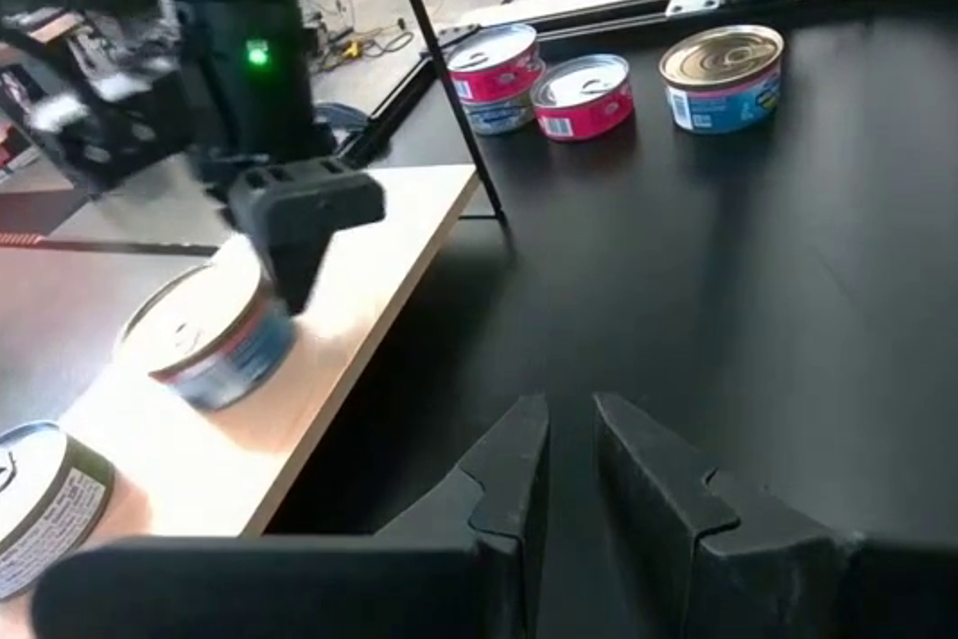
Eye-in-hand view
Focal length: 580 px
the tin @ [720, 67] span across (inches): 3
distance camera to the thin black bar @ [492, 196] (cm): 44
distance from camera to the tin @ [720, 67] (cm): 43
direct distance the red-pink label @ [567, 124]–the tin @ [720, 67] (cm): 13
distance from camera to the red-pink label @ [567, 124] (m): 0.49
